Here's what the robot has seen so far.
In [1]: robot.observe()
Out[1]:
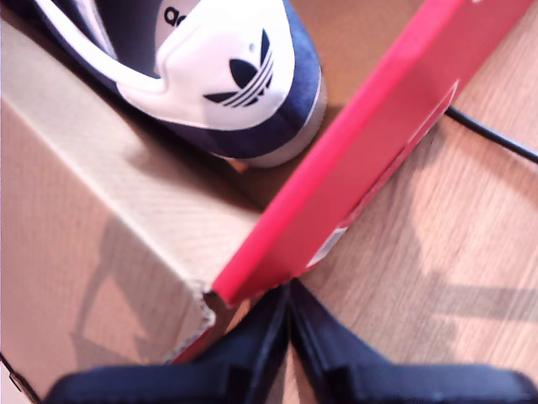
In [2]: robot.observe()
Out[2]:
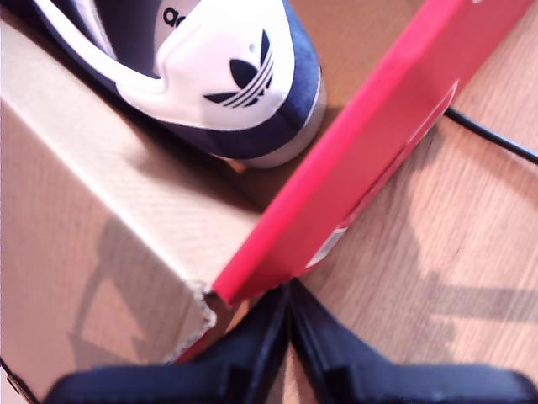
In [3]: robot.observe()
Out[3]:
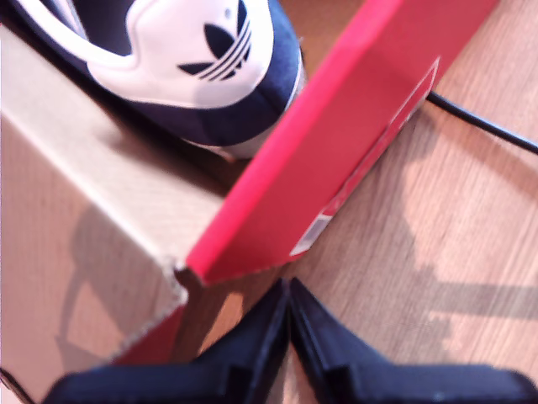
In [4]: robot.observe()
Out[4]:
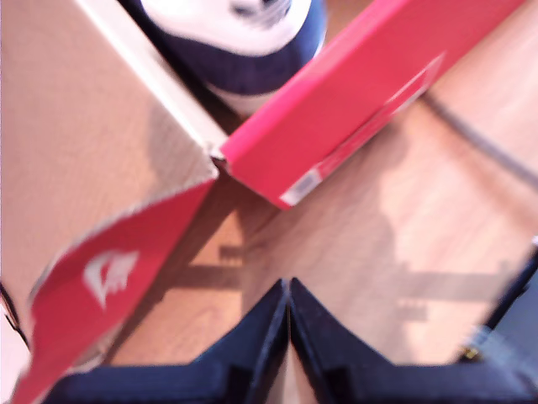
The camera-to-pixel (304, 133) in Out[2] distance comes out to 16.7cm.
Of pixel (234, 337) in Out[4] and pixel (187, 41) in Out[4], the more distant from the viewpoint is pixel (187, 41) in Out[4].
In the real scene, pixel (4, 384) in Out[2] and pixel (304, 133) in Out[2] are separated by 22.6cm, point to point.
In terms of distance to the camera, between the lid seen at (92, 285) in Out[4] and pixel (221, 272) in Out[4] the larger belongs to pixel (221, 272) in Out[4].
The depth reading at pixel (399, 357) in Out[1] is 17.7cm.
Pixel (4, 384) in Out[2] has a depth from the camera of 22.1cm.
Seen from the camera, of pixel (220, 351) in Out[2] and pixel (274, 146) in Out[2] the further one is pixel (274, 146) in Out[2].
